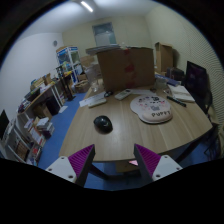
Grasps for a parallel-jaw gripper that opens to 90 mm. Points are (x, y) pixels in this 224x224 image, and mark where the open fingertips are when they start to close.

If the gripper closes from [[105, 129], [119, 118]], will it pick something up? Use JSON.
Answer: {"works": false, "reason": "finger_hits_object"}

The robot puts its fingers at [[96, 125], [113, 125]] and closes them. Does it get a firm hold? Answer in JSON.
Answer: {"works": false, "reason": "finger_hits_object"}

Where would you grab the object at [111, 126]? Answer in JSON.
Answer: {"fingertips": [[96, 129], [111, 119]]}

